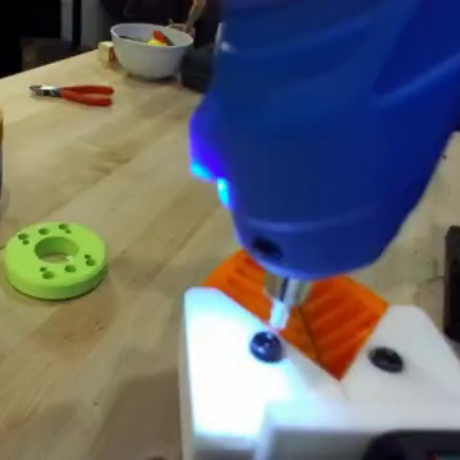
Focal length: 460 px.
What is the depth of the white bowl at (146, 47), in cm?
82.9
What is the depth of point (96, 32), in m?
2.323
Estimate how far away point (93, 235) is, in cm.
42.9
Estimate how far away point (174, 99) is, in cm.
80.7
